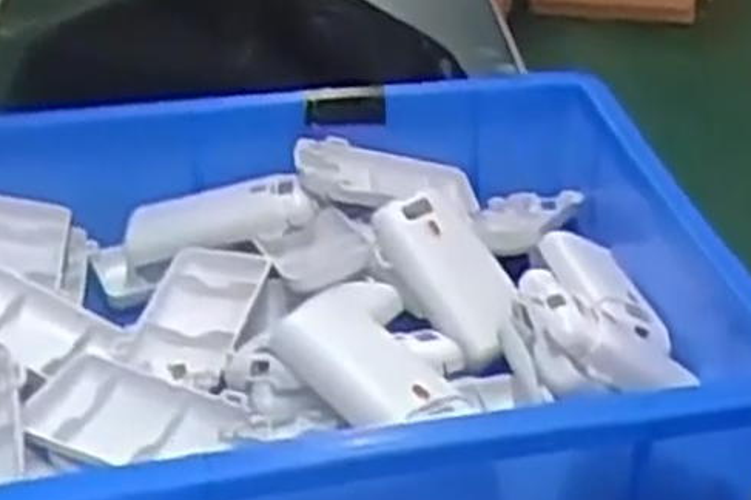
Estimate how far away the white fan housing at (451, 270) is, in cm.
55.5
